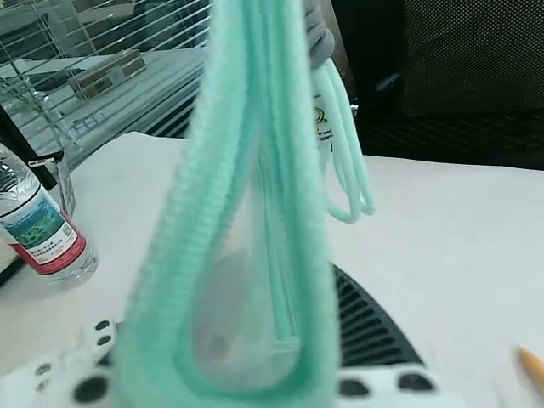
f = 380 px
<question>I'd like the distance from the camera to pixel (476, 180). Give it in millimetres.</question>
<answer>411</answer>
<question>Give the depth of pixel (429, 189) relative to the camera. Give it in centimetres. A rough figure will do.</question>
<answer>42</answer>
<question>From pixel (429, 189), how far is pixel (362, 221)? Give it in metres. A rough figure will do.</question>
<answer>0.08</answer>
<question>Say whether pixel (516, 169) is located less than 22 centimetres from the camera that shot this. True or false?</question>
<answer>false</answer>
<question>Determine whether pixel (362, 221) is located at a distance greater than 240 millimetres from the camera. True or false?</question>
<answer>true</answer>
